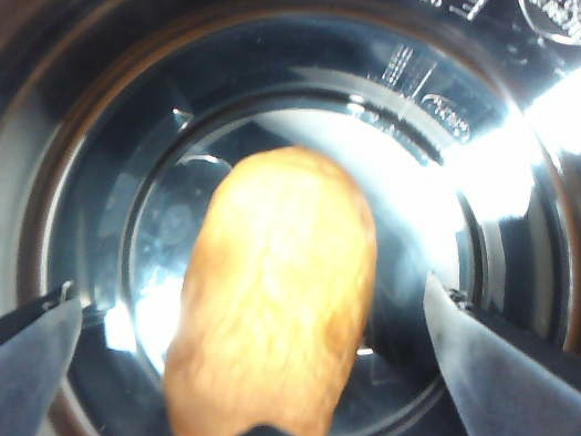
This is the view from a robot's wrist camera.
lateral correction for the potato ... Right: 0.5 cm.
Image up/down needed from the gripper axis for the potato ... Up.
the potato range from camera ... 11.1 cm.
